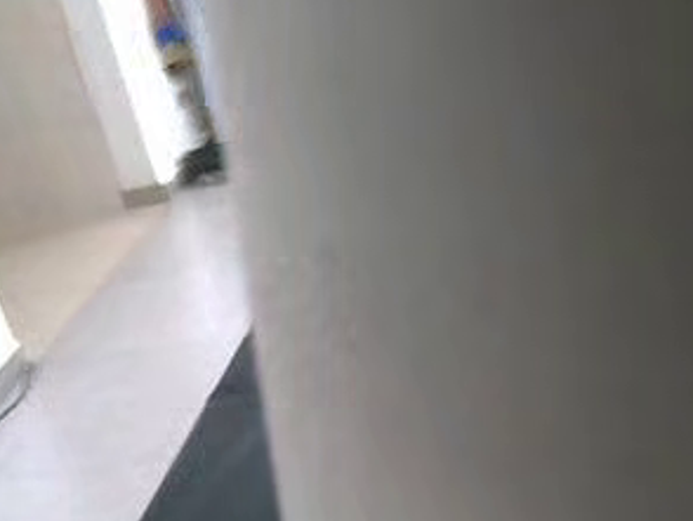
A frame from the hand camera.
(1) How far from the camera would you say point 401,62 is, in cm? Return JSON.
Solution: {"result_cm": 4.8}
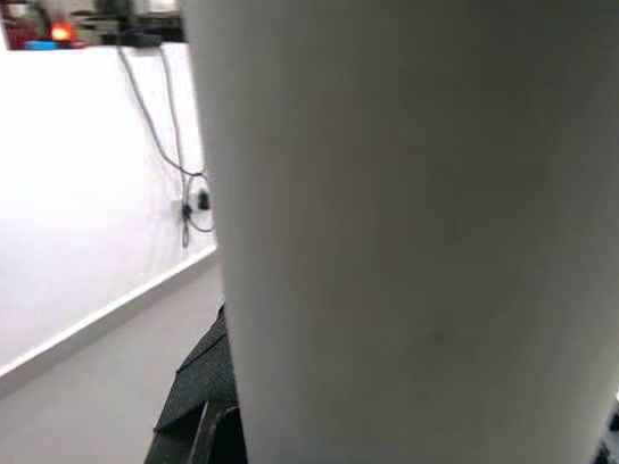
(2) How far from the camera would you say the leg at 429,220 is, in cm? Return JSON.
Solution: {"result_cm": 4.6}
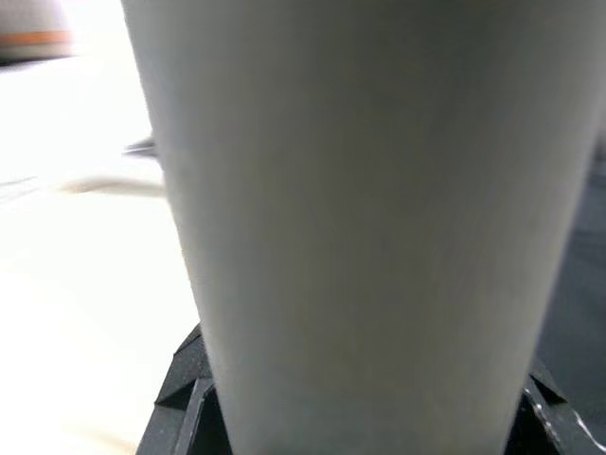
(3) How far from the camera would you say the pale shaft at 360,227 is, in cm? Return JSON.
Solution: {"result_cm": 4.5}
